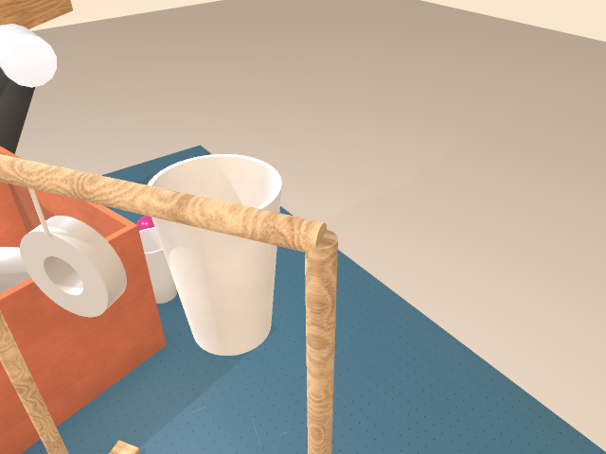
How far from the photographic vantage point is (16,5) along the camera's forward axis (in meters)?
4.583

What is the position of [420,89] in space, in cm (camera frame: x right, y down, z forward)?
(76.3, -89.2, 338.1)

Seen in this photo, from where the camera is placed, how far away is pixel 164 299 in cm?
85.7

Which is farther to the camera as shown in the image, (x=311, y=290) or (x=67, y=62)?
(x=67, y=62)

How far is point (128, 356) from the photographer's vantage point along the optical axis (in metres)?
0.732

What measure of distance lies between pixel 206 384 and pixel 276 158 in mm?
1979

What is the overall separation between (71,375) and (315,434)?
0.463 meters

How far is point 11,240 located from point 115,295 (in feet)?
2.312

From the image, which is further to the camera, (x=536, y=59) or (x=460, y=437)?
(x=536, y=59)

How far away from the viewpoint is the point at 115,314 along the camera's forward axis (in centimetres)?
68.5

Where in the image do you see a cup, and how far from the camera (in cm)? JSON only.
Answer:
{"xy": [220, 262], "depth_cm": 28.8}

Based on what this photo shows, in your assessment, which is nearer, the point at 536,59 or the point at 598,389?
the point at 598,389

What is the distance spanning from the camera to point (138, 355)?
74.8 centimetres

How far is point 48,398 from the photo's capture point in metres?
0.649

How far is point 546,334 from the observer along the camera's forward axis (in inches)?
64.21

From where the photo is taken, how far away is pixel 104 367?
27.72 inches

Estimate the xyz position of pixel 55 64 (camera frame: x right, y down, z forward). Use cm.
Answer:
(-43.4, -28.5, 91.6)

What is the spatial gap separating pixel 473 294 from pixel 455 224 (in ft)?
1.380
